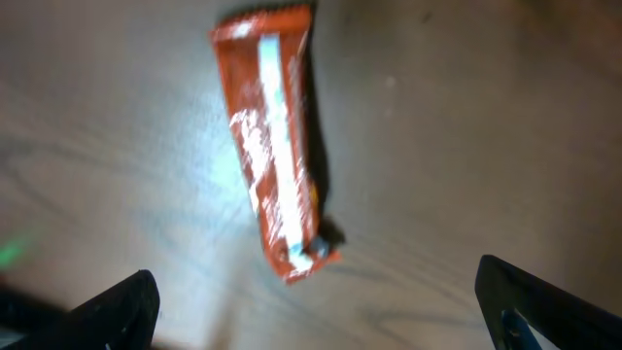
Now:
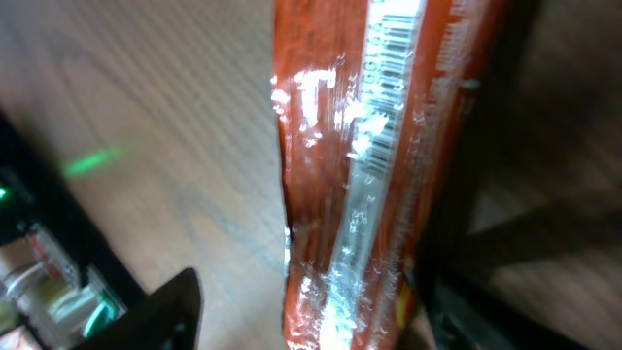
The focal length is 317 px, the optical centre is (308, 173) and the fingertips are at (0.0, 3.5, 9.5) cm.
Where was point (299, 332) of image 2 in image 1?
[273, 240]
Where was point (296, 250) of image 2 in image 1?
[259, 196]
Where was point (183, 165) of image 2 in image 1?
[155, 195]
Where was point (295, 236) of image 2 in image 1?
[255, 189]
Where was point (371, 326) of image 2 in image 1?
[302, 209]
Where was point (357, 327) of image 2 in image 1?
[301, 216]
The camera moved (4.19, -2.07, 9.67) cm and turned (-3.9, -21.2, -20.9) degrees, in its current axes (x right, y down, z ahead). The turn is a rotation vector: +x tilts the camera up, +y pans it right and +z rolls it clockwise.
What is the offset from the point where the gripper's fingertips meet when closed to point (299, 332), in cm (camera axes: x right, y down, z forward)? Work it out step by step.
Match in image 1: (273, 240)
Lens distortion: small
Without the rotation = (273, 240) rotated by (3.9, 21.2, 20.9) degrees = (371, 223)
Parallax in y = 223 - 332 = -109 px
Pixels from centre = 223 - 173 = 50 px
Depth = (focal length * move down - pixels from centre * move ahead) / parallax = (317 * (-2.07) - 50 * 9.67) / (-109) = (-656.19 - 483.5) / (-109) = -1139.69 / (-109) = 10.5 cm
Right of the camera = (x - centre x) * depth / focal length = (299 - 308) * 10.5 / 317 = -0.3 cm
Down from the camera = (y - centre y) * depth / focal length = (332 - 173) * 10.5 / 317 = 5.3 cm
From the fingertips = (right, down, depth) - fingertips = (-0.3, 5.3, 10.5) - (0.0, 3.5, 9.5) = (-0.3, 1.8, 1.0) cm
Would closing now pinch that exact spot? no
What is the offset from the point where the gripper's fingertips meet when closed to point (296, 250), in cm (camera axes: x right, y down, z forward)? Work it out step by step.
Match in image 1: (259, 196)
Lens distortion: small
Without the rotation = (259, 196) rotated by (3.9, 21.2, 20.9) degrees = (374, 177)
Parallax in x = 374 - 296 = 78 px
Pixels from centre = 374 - 308 = 66 px
Depth = (focal length * move right - pixels from centre * move ahead) / parallax = (317 * 4.19 - 66 * 9.67) / 78 = (1328.23 - 638.22) / 78 = 690.01 / 78 = 8.8 cm
Right of the camera = (x - centre x) * depth / focal length = (296 - 308) * 8.8 / 317 = -0.3 cm
Down from the camera = (y - centre y) * depth / focal length = (250 - 173) * 8.8 / 317 = 2.1 cm
From the fingertips = (right, down, depth) - fingertips = (-0.3, 2.1, 8.8) - (0.0, 3.5, 9.5) = (-0.3, -1.4, -0.7) cm
Would closing now pinch that exact spot? maybe
